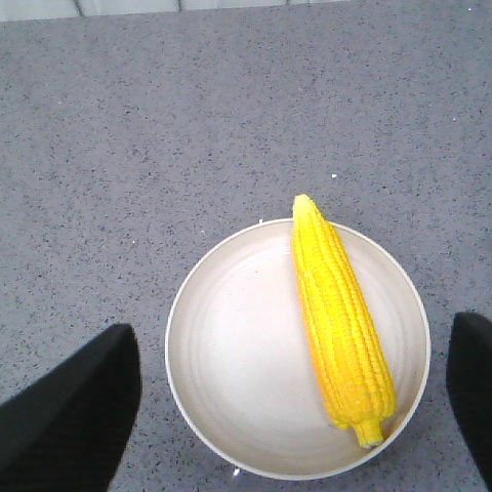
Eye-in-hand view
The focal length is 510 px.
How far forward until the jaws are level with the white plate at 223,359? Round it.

0.22 meters

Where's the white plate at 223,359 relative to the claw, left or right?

left

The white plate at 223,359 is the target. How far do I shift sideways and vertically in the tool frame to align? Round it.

0.05 meters left, 0.17 meters down

